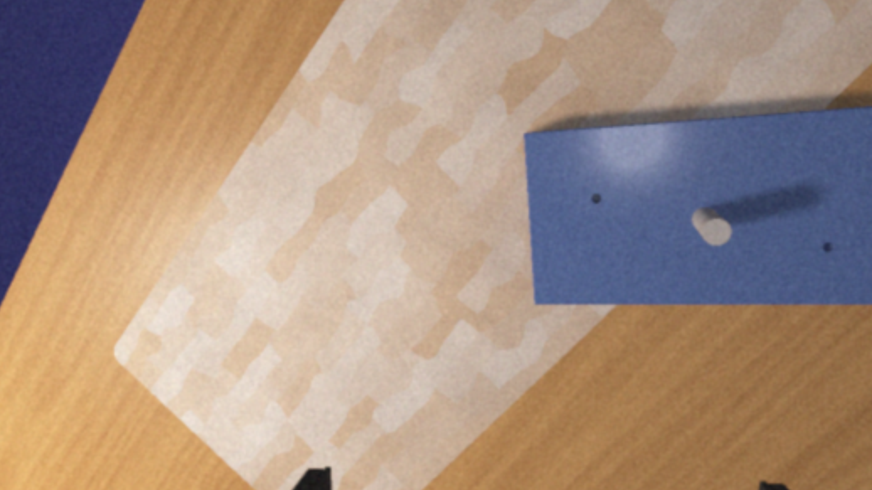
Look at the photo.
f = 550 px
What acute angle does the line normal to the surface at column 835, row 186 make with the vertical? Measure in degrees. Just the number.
0
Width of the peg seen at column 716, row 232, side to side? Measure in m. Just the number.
0.011
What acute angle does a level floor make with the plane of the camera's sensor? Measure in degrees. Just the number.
22
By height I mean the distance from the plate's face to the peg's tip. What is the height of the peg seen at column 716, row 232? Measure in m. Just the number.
0.029
